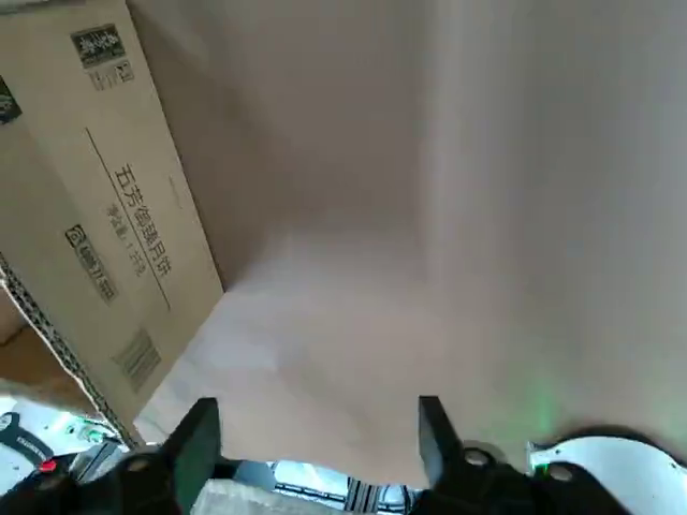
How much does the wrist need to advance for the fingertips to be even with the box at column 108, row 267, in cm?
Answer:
Looks like 21.4 cm.
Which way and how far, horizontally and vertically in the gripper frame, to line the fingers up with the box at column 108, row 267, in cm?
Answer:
Move the gripper 20.1 cm to the left and 2.3 cm up.
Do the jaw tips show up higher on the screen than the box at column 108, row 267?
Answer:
No.
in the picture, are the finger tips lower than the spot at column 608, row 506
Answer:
No.
